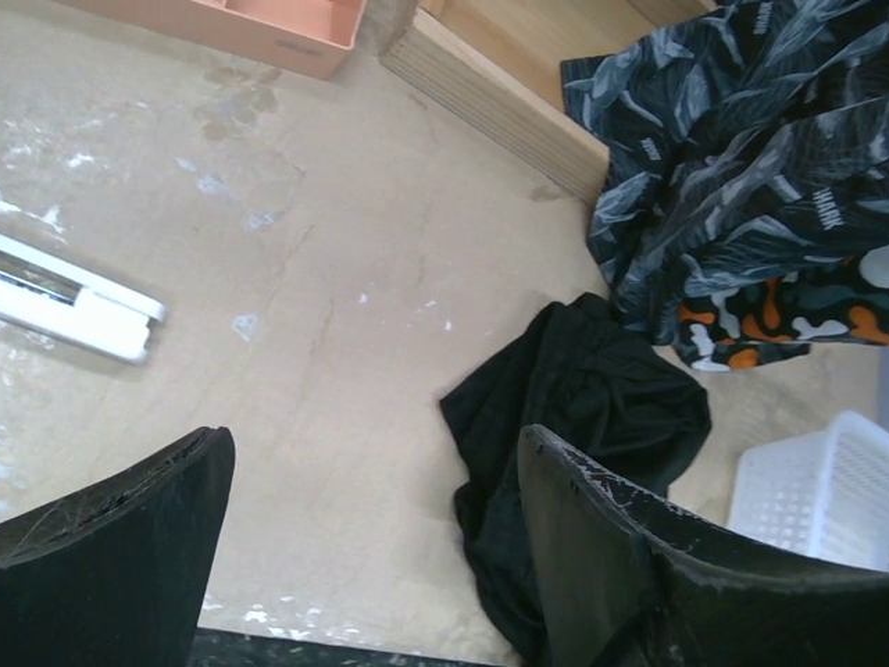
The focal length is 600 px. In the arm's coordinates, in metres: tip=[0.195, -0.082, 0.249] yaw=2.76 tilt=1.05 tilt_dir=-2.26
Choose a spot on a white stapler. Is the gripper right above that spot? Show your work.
White stapler: pixel (9, 278)
Spot straight below the gripper: (203, 431)
Offset right in the image ≈ -0.104 m
Offset up in the image ≈ 0.077 m
Image right, in the arm's axes = (cos(yaw), sin(yaw)) = (cos(2.76), sin(2.76)) = (-0.928, 0.372)
Image up, in the arm's axes = (-sin(yaw), cos(yaw)) = (-0.372, -0.928)
Move = offset right × image right + offset up × image up = -0.104 × (-0.928, 0.372) + 0.077 × (-0.372, -0.928) = (0.068, -0.110) m
Target = tip + move = (0.195, -0.082) + (0.068, -0.110) = (0.263, -0.192) m
Length of the move = √(0.068² + (-0.110)²) = 0.129 m
Lined up (within 0.02 m)? 0.129 ≥ 0.02, so no
